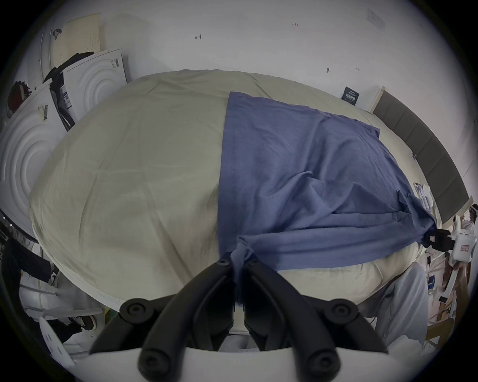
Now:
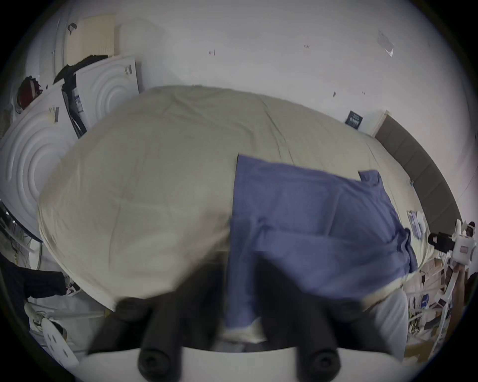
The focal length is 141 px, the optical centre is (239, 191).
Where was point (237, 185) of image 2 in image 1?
[224, 140]
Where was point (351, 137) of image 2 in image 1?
[348, 108]
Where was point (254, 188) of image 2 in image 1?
[243, 142]
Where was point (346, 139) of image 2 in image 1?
[344, 110]
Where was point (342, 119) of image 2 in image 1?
[337, 94]
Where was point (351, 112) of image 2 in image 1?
[346, 88]
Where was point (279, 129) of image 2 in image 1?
[271, 96]
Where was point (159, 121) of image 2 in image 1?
[144, 99]
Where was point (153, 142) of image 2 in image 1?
[137, 116]
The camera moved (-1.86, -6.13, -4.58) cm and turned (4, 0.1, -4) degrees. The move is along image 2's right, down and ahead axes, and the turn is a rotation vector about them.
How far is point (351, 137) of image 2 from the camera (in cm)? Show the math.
Same point in image 1: (348, 108)
Lens distortion: too large to triangulate
Estimated depth ≈ 64.7 cm
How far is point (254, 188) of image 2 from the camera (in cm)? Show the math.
Same point in image 1: (243, 142)
Lens distortion: small
With the camera's turn undone = (243, 142) rotated by (-4, -0.1, 4) degrees = (246, 153)
Parallax in y = 153 - 188 = -35 px
Pixels from centre = 153 - 191 = -38 px
Depth = (focal length · move down - pixels from centre · move ahead) / parallax = (141 · (-6.13) - (-38) · (-4.58)) / (-35) = (-864.33 - 174.04) / (-35) = -1038.37 / (-35) = 29.7 cm
